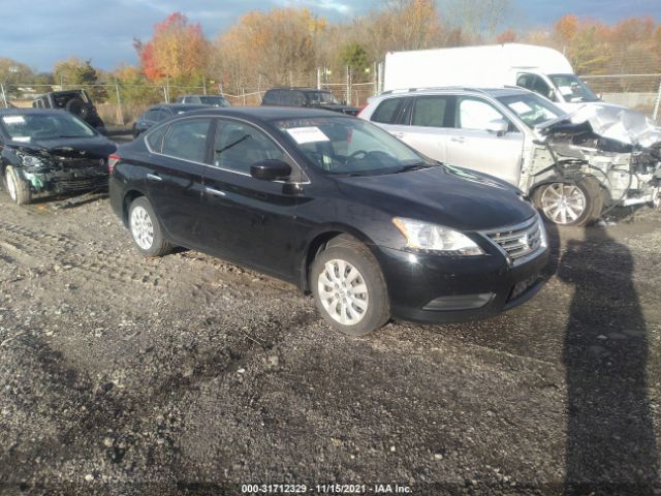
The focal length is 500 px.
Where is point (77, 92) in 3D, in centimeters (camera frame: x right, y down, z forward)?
(-913, -562, 1823)

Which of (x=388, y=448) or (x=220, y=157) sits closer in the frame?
(x=388, y=448)

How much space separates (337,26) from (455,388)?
44436 millimetres

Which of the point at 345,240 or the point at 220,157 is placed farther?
the point at 220,157

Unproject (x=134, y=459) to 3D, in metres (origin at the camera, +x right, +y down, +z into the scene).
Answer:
(-1.01, 1.09, 2.60)

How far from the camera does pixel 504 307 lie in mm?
3557

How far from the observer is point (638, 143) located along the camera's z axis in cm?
646

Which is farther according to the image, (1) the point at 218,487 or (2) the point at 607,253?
(2) the point at 607,253

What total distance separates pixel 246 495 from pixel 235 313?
2007 mm

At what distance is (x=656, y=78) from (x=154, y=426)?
24631 millimetres

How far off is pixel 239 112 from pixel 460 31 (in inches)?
1568

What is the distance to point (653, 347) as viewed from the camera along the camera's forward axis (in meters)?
3.57

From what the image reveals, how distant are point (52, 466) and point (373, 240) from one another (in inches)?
89.7

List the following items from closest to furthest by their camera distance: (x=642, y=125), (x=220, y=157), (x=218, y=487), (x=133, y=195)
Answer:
(x=218, y=487) → (x=220, y=157) → (x=133, y=195) → (x=642, y=125)

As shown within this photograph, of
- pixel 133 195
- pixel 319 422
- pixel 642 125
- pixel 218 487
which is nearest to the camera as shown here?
pixel 218 487

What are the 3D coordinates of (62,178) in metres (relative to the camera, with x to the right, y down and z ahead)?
(-4.33, -1.13, 8.15)

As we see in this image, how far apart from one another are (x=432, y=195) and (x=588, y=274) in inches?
92.5

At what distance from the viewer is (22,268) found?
5.43 metres

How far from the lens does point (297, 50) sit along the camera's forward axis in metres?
37.5

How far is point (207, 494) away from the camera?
2381mm

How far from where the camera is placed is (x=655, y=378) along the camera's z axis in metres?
3.19

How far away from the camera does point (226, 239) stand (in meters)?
4.53

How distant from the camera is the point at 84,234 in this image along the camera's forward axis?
6777 mm
